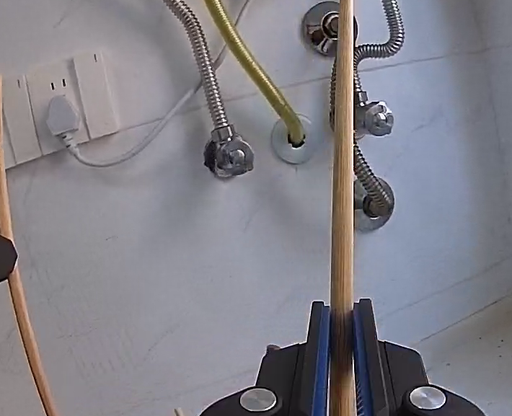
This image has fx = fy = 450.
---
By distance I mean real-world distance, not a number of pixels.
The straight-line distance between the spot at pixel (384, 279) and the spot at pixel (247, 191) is two hundred three millimetres.
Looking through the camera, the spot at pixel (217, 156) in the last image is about four hundred thirty-six millimetres away.
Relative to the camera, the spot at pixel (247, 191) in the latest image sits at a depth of four hundred seventy-eight millimetres.
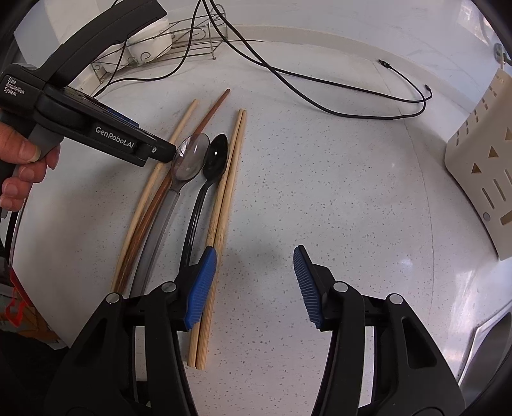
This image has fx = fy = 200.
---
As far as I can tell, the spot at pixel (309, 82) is two hundred twenty-four millimetres from the camera.
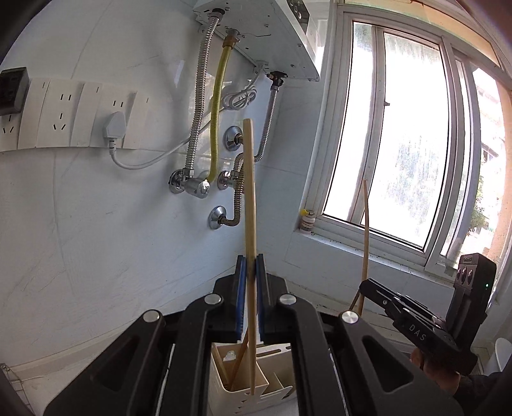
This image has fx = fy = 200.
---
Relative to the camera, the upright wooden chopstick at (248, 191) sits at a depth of one hundred twenty-four millimetres.
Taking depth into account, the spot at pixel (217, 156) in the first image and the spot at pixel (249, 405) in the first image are three hundred seventy-one millimetres apart.
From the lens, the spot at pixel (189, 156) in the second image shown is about one hundred sixty-six millimetres away.
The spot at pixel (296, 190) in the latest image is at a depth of six hundred twenty-six millimetres.
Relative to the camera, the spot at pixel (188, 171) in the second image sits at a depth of one hundred sixty-two millimetres.
